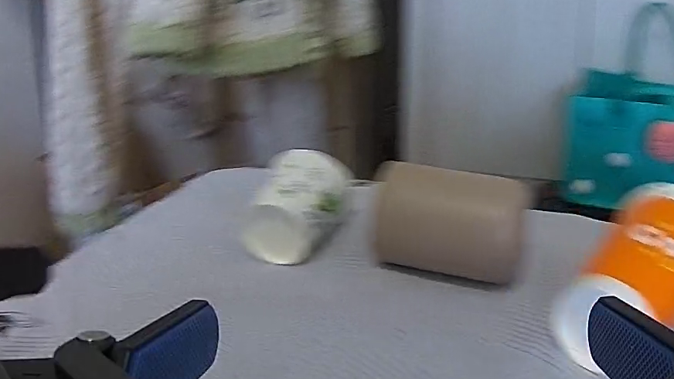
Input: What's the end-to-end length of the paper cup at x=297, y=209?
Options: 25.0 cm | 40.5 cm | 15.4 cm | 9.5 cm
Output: 9.5 cm
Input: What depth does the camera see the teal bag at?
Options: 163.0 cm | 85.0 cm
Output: 85.0 cm
